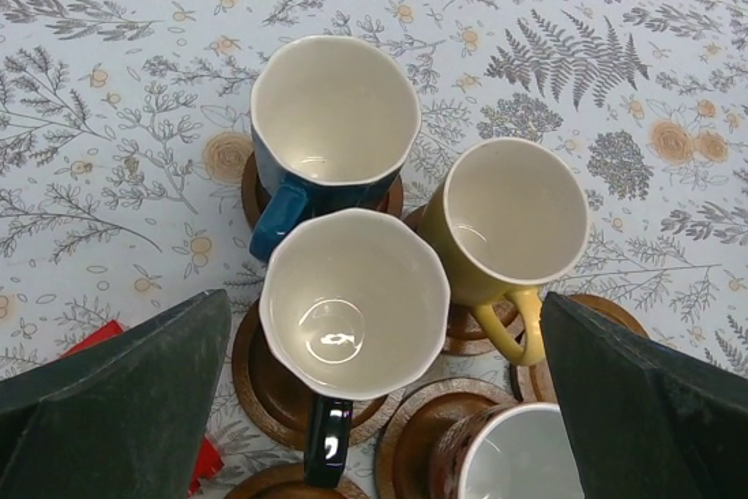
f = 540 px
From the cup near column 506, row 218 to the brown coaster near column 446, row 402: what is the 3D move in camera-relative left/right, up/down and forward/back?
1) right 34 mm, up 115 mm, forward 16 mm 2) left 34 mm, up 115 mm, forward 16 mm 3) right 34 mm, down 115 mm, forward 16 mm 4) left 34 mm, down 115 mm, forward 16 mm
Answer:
4) left 34 mm, down 115 mm, forward 16 mm
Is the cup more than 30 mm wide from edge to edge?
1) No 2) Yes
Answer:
2) Yes
